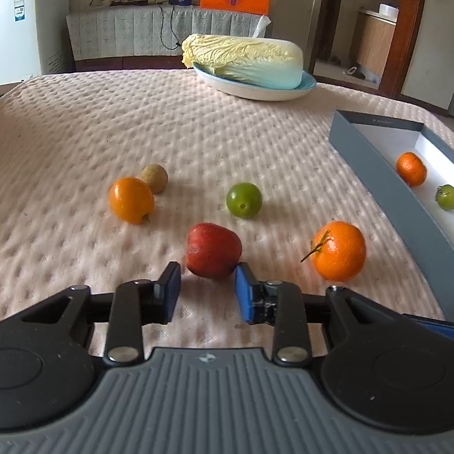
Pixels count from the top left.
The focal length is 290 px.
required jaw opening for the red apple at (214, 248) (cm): 2.9
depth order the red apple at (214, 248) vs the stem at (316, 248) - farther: stem
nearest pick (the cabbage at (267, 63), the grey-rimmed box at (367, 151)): grey-rimmed box
